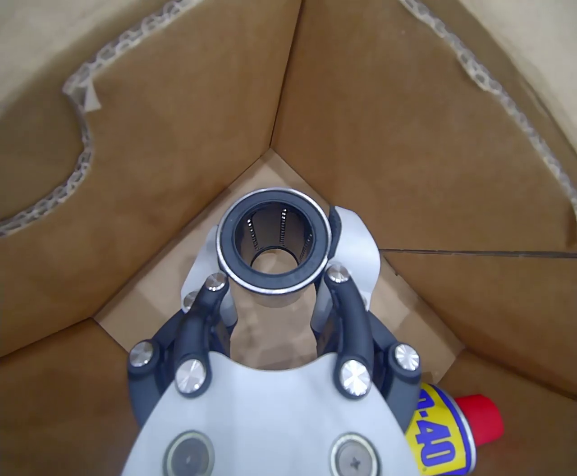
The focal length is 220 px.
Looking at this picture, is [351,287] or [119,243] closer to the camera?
[351,287]

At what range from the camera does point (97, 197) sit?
81mm

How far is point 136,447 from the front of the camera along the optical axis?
4.5 centimetres

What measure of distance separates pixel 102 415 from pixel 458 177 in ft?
0.77

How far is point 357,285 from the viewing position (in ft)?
0.29

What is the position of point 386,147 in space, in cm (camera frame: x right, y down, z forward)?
(5.5, -4.3, 10.7)

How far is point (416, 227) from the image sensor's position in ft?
0.46

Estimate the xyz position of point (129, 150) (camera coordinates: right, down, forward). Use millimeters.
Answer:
(-54, -29, 76)

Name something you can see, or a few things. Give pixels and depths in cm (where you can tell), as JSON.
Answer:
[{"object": "metal linear bearing", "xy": [272, 253]}, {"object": "red cap", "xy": [478, 415], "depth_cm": 13.8}]

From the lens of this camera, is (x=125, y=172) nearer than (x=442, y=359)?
Yes

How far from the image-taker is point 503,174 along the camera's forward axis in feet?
0.24

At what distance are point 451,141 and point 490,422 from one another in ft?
0.68

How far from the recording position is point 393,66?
0.244 feet

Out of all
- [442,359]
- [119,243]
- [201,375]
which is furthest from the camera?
[442,359]

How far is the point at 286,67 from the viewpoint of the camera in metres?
0.11

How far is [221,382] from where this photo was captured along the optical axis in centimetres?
5.7

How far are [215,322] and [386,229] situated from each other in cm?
14.7

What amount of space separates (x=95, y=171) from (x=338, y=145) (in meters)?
0.12
